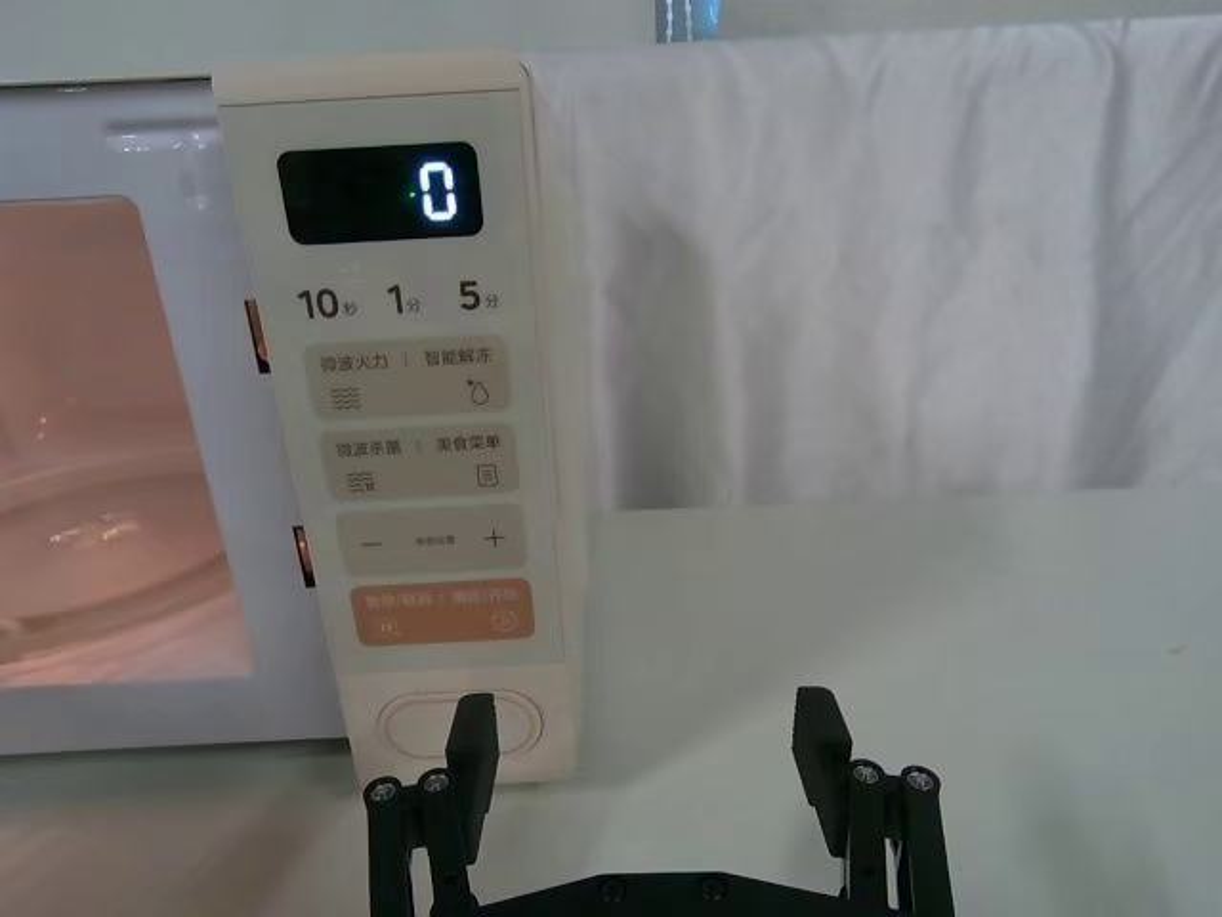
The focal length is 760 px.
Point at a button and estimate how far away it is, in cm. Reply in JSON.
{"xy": [421, 726], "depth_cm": 26.4}
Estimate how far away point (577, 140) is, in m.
0.52
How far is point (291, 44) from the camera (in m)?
0.70
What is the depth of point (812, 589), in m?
0.41
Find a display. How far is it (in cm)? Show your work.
Pixel: (380, 193)
Edge pixels: (283, 199), (479, 187)
Size in pixels = √((479 - 283)² + (199 - 187)²) = 196 px
Actual size ≈ 5.3 cm
Depth = focal length × actual size / size in pixels = 760 × 5.3 / 196 = 20.6 cm
